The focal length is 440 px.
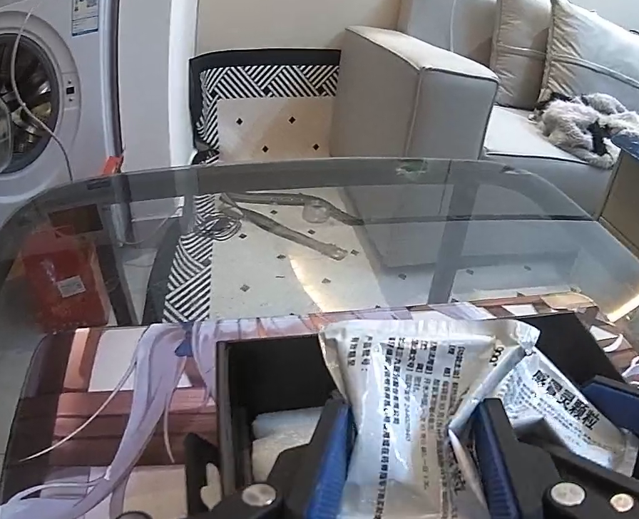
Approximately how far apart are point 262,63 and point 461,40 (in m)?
0.681

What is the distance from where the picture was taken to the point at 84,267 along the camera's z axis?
1.125 ft

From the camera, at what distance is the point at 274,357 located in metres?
0.182

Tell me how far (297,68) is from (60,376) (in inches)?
55.55

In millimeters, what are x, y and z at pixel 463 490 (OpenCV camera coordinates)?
(34, 58, 95)

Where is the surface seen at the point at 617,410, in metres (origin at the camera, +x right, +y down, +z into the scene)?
(0.117, 0.060, 0.137)

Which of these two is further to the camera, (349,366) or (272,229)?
(272,229)

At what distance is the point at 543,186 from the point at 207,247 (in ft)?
1.405

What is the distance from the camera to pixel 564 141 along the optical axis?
980 millimetres

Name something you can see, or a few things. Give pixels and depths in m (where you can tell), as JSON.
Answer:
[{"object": "red box", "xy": [62, 288], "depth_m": 0.317}, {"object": "grey sofa", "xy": [418, 88], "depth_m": 0.808}, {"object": "washing machine", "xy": [26, 60]}, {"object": "black open box", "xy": [237, 388]}]

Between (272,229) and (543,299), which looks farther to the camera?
(272,229)

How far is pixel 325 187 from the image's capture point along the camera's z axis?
0.503 metres

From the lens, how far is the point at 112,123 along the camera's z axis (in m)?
0.954

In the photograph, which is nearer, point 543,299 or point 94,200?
point 543,299

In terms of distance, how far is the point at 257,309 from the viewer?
1.041 ft

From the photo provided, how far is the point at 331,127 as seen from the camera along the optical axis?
5.207ft

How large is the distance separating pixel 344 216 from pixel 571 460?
1.171 ft

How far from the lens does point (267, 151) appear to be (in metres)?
1.611
